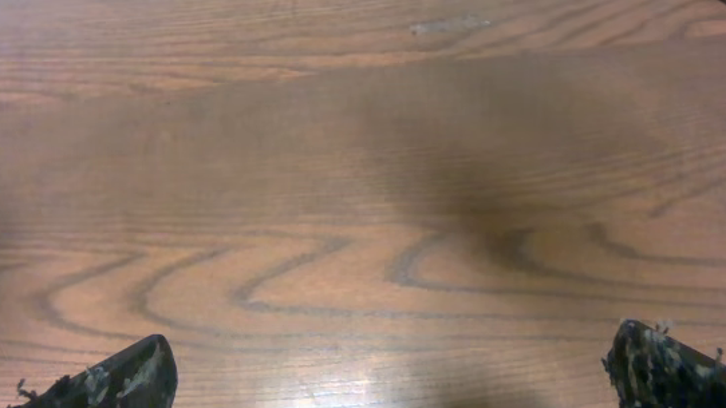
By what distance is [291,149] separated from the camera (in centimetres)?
42.8

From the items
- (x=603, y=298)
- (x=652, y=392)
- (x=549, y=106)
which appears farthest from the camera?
(x=549, y=106)

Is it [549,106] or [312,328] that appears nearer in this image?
[312,328]

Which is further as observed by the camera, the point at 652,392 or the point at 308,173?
the point at 308,173

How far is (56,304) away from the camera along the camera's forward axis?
15.98 inches

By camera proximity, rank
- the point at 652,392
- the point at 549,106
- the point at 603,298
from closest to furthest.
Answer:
the point at 652,392 < the point at 603,298 < the point at 549,106

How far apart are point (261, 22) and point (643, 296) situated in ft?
1.512

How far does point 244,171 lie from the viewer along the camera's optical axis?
426 millimetres

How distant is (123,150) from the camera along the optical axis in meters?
0.454

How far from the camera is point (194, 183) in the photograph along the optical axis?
0.429 meters

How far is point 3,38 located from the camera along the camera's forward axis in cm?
53.3

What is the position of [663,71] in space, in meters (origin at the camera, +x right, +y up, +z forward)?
(0.285, 0.126, 0.401)

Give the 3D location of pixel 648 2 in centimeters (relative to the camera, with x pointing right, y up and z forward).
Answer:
(29.0, 20.5, 43.0)

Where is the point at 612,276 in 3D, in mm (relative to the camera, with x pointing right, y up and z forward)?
(205, -59, 346)

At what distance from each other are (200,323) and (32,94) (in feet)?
1.114

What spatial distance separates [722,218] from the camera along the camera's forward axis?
0.348m

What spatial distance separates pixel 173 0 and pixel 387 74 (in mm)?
278

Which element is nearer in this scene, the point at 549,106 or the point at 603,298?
the point at 603,298

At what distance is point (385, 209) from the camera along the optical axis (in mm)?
393

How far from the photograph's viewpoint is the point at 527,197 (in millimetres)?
378

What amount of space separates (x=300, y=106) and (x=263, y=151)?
0.197ft

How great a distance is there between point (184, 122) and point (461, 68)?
0.944 feet

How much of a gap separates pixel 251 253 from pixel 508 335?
23.2cm
